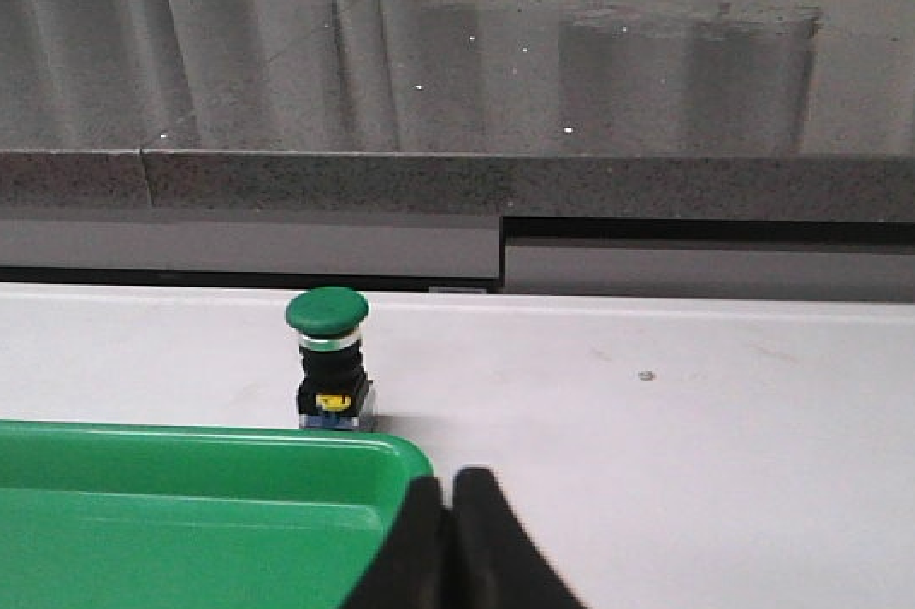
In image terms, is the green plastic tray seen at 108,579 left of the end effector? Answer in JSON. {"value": true}
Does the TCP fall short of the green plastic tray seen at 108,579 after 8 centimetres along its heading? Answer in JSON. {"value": true}
